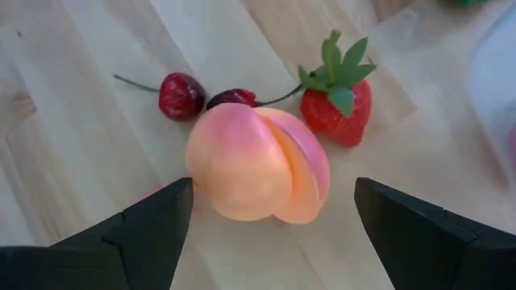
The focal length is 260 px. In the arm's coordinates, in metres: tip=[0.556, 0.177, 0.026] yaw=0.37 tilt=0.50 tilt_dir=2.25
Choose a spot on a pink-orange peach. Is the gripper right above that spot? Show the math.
Pink-orange peach: at (259, 165)
Where the gripper would land: (281, 190)
Offset right in the image ≈ -0.007 m
Offset up in the image ≈ 0.009 m
Image right, in the arm's axes = (cos(yaw), sin(yaw)) = (cos(0.37), sin(0.37)) = (0.932, 0.362)
Image up, in the arm's axes = (-sin(yaw), cos(yaw)) = (-0.362, 0.932)
Move = offset right × image right + offset up × image up = -0.007 × (0.932, 0.362) + 0.009 × (-0.362, 0.932) = (-0.010, 0.006) m
Target = tip + move = (0.556, 0.177) + (-0.010, 0.006) = (0.546, 0.183) m
Length of the move = √((-0.010)² + 0.006²) = 0.012 m
Lined up (within 0.02 m)? 0.012 < 0.02, so yes
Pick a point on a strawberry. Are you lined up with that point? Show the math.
Strawberry: at (339, 105)
Where the gripper would land: (281, 190)
Offset right in the image ≈ 0.025 m
Offset up in the image ≈ 0.036 m
Image right, in the arm's axes = (cos(yaw), sin(yaw)) = (cos(0.37), sin(0.37)) = (0.932, 0.362)
Image up, in the arm's axes = (-sin(yaw), cos(yaw)) = (-0.362, 0.932)
Move = offset right × image right + offset up × image up = 0.025 × (0.932, 0.362) + 0.036 × (-0.362, 0.932) = (0.010, 0.043) m
Target = tip + move = (0.556, 0.177) + (0.010, 0.043) = (0.566, 0.220) m
Length of the move = √(0.010² + 0.043²) = 0.044 m
Lined up (within 0.02 m)? 0.044 ≥ 0.02, so no
